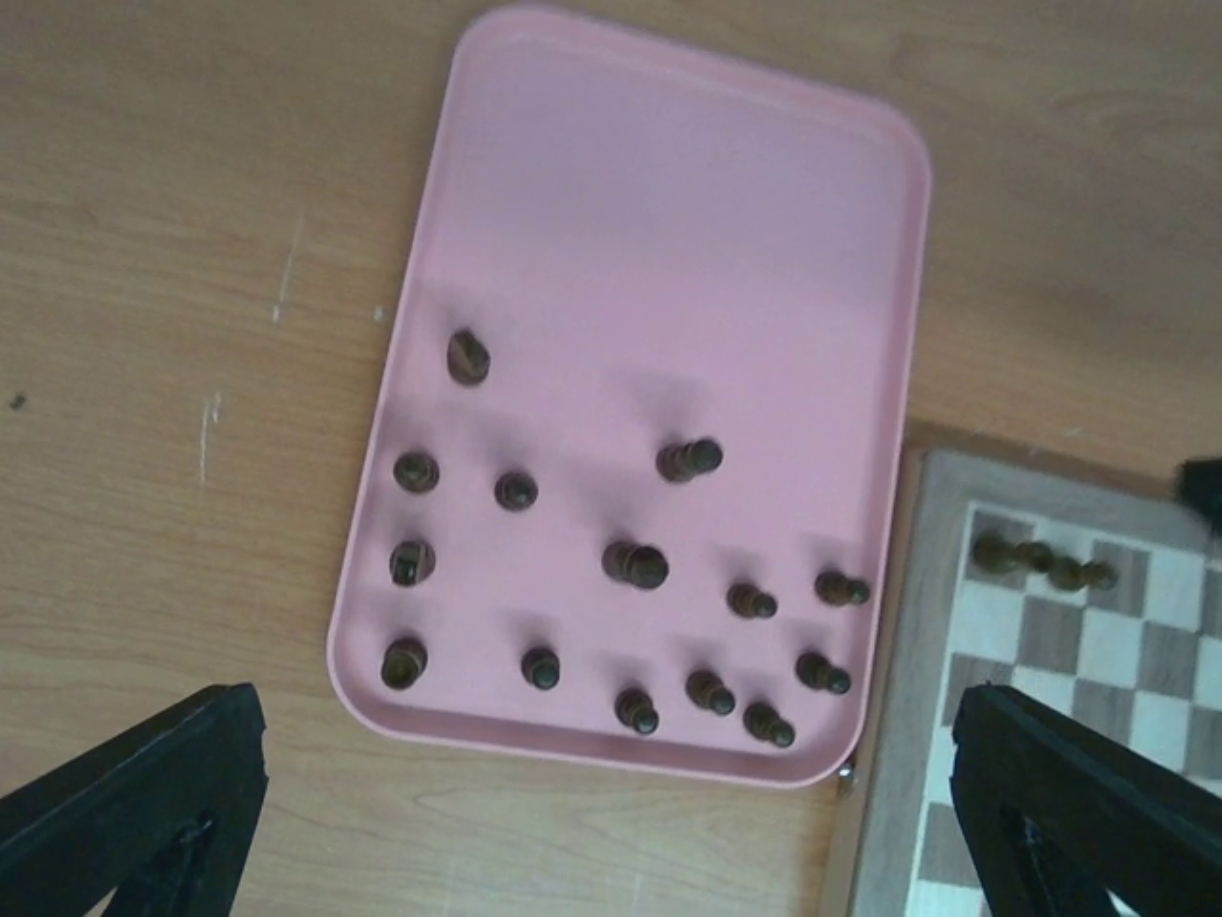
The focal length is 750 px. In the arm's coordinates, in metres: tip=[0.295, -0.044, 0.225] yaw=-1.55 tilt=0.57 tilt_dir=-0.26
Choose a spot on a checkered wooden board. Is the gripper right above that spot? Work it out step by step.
Checkered wooden board: at (1127, 660)
Spot straight below the gripper: (516, 606)
Gap right in the image ≈ 0.265 m
Gap up in the image ≈ -0.027 m
Image right, in the arm's axes = (cos(yaw), sin(yaw)) = (cos(-1.55), sin(-1.55)) = (0.021, -1.000)
Image up, in the arm's axes = (-sin(yaw), cos(yaw)) = (1.000, 0.021)
Move = gap right * image right + gap up * image up = 0.265 * (0.021, -1.000) + (-0.027) * (1.000, 0.021) = (-0.021, -0.266) m
Goal = tip + move = (0.295, -0.044) + (-0.021, -0.266) = (0.274, -0.310) m
Distance to move = sqrt((-0.021)^2 + (-0.266)^2) = 0.267 m
Lined up (within 0.02 m)? 0.267 >= 0.02, so no
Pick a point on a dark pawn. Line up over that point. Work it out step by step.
Dark pawn: at (684, 459)
Spot straight below the gripper: (516, 606)
Gap right in the image ≈ 0.062 m
Gap up in the image ≈ 0.057 m
Image right, in the arm's axes = (cos(yaw), sin(yaw)) = (cos(-1.55), sin(-1.55)) = (0.021, -1.000)
Image up, in the arm's axes = (-sin(yaw), cos(yaw)) = (1.000, 0.021)
Move = gap right * image right + gap up * image up = 0.062 * (0.021, -1.000) + 0.057 * (1.000, 0.021) = (0.058, -0.061) m
Goal = tip + move = (0.295, -0.044) + (0.058, -0.061) = (0.353, -0.105) m
Distance to move = sqrt(0.058^2 + (-0.061)^2) = 0.084 m
Lined up before moving (within 0.02 m)? 0.084 >= 0.02, so no
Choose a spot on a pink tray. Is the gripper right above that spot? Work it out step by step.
Pink tray: at (673, 234)
Spot straight below the gripper: (516, 606)
Gap right in the image ≈ 0.067 m
Gap up in the image ≈ 0.162 m
Image right, in the arm's axes = (cos(yaw), sin(yaw)) = (cos(-1.55), sin(-1.55)) = (0.021, -1.000)
Image up, in the arm's axes = (-sin(yaw), cos(yaw)) = (1.000, 0.021)
Move = gap right * image right + gap up * image up = 0.067 * (0.021, -1.000) + 0.162 * (1.000, 0.021) = (0.163, -0.064) m
Goal = tip + move = (0.295, -0.044) + (0.163, -0.064) = (0.458, -0.108) m
Distance to move = sqrt(0.163^2 + (-0.064)^2) = 0.175 m
Lined up (within 0.02 m)? 0.175 >= 0.02, so no
